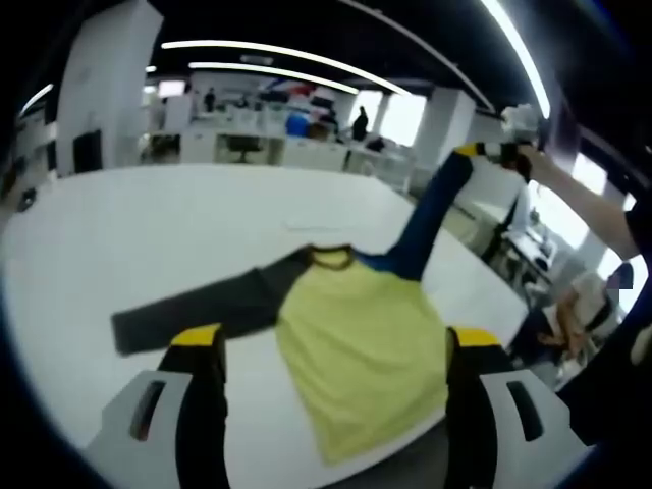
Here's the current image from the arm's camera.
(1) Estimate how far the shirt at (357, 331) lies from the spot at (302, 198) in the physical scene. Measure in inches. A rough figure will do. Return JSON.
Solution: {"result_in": 22}
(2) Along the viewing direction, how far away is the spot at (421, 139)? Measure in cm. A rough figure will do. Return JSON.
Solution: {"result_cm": 413}
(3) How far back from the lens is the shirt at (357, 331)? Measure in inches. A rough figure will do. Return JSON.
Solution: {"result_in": 14}
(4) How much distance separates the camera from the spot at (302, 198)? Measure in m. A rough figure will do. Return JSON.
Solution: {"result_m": 0.80}
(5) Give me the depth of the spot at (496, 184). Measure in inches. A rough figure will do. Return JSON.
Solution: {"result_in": 144}
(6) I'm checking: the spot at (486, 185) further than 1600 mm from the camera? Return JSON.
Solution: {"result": true}
